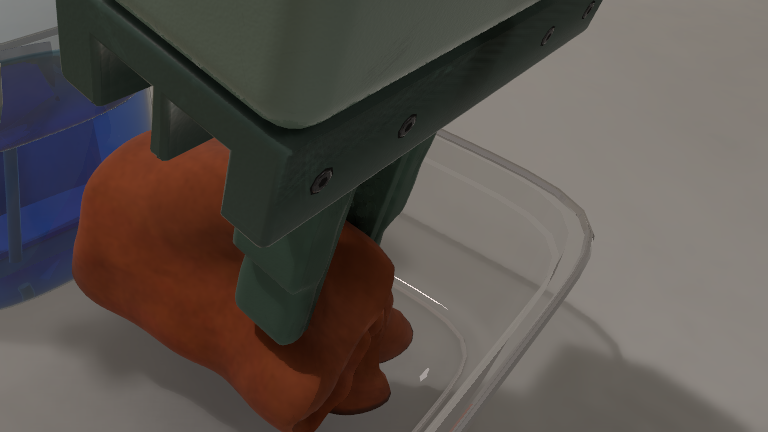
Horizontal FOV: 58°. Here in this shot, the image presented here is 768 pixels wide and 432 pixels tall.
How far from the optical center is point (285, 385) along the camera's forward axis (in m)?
0.189

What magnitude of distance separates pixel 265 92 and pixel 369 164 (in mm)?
31

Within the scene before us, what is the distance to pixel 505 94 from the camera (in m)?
0.436

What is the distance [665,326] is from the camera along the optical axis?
29.0cm

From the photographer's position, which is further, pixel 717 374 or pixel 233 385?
pixel 717 374

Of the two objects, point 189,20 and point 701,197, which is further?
point 701,197

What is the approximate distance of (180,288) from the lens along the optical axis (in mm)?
200

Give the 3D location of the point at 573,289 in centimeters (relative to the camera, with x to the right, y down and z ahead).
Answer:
(8.3, 3.2, 30.2)

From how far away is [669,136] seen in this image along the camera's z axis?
41.8cm

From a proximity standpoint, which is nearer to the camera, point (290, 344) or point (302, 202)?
point (302, 202)

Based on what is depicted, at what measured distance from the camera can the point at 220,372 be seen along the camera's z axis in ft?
0.672

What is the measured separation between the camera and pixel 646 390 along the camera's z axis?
26.2 centimetres

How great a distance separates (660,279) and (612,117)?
147 mm

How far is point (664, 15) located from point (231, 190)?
1.876 feet

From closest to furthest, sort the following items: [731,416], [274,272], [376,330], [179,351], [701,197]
[274,272] → [376,330] → [179,351] → [731,416] → [701,197]

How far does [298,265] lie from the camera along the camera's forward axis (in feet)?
0.504

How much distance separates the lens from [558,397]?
0.255m

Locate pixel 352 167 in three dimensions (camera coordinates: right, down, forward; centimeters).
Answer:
(-0.5, -0.7, 10.3)

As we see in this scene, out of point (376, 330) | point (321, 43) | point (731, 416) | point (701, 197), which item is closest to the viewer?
point (321, 43)

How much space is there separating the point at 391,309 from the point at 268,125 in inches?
4.76

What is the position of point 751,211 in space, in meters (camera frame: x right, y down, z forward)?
(0.195, -0.002, 0.364)

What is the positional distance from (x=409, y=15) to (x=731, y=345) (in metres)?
0.259

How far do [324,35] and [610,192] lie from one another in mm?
316
